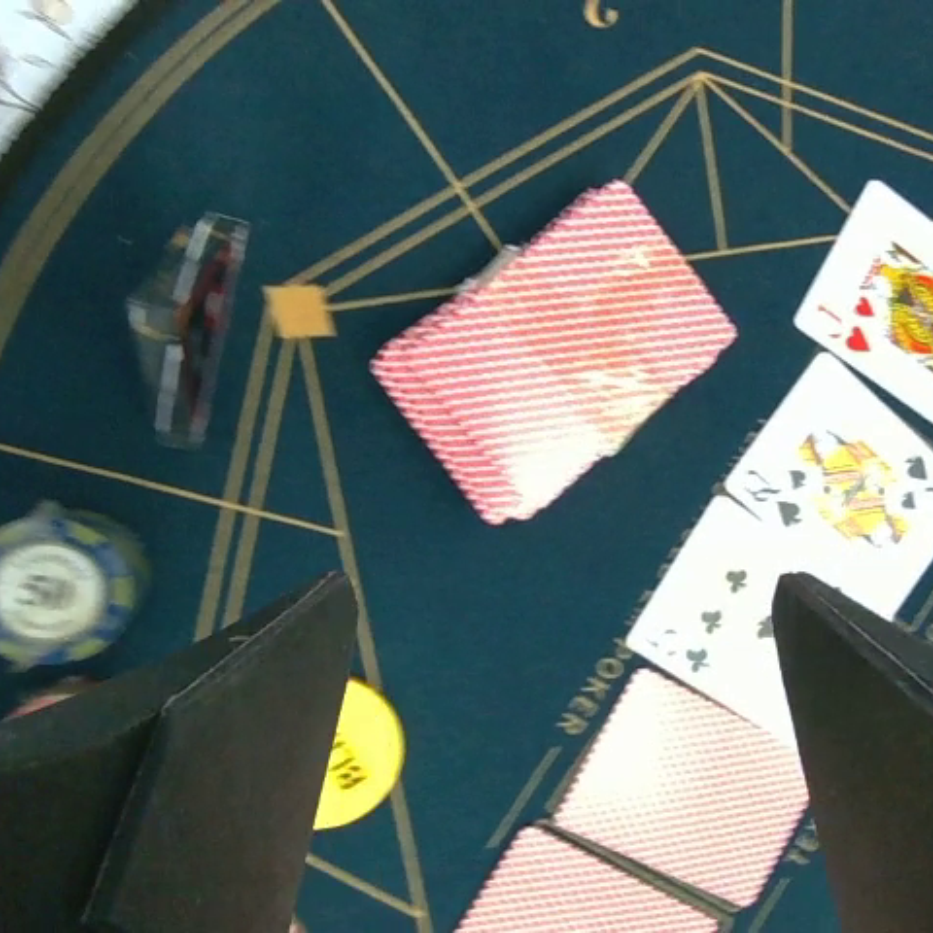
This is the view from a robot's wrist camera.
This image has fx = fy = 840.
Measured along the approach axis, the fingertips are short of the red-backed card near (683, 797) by 24 millimetres.
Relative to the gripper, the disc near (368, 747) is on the left.
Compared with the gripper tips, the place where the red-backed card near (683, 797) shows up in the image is lower.
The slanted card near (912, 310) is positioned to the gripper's right.
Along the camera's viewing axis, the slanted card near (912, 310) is 313 millimetres out.
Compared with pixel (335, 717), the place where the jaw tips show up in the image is higher.
